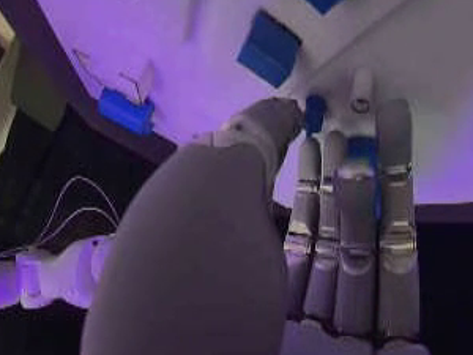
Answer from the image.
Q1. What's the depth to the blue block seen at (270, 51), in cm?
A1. around 7.7 centimetres

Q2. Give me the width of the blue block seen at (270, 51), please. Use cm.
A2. around 2.1 centimetres

